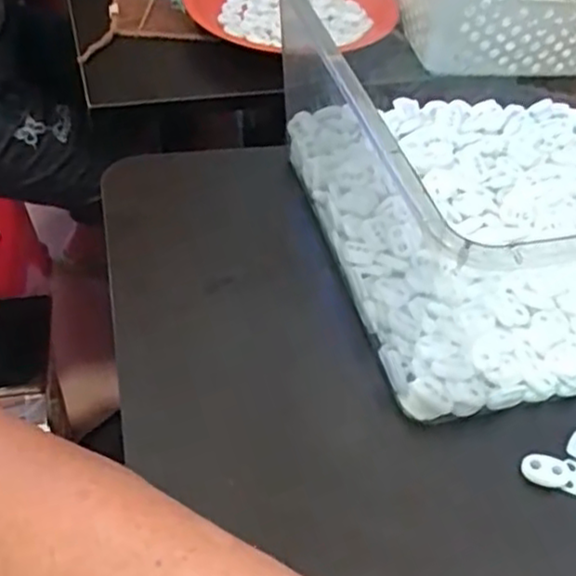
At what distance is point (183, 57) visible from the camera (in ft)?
2.191

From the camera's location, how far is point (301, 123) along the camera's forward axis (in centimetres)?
50.1

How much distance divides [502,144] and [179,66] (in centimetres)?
32.6

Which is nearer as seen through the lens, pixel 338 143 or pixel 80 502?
pixel 80 502

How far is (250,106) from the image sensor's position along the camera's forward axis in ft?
2.354

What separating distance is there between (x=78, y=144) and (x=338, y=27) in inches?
15.72

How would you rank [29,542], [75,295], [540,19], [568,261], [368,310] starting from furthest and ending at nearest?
[75,295] → [540,19] → [568,261] → [368,310] → [29,542]

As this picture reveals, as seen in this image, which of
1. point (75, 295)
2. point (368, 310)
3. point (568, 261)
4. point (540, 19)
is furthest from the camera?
point (75, 295)

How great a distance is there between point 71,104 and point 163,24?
298 millimetres

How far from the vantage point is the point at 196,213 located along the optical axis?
18.43 inches

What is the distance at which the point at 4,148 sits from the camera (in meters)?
0.859

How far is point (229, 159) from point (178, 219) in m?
0.079

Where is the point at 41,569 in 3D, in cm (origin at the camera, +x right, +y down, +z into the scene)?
(-8.8, 10.0, 25.3)

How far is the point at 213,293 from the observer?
41.7 cm

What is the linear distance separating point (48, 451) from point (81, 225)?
1187 millimetres

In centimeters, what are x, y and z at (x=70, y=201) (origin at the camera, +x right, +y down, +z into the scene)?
(-28.8, -11.5, 92.8)

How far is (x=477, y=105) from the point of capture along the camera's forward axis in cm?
55.1

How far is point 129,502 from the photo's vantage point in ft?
0.867

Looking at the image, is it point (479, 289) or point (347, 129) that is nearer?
point (479, 289)

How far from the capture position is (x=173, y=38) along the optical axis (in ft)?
2.110

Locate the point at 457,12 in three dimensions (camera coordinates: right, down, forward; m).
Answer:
(0.139, -0.226, 0.578)

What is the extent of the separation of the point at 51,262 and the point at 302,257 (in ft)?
3.848

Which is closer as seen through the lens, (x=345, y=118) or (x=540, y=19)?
(x=345, y=118)
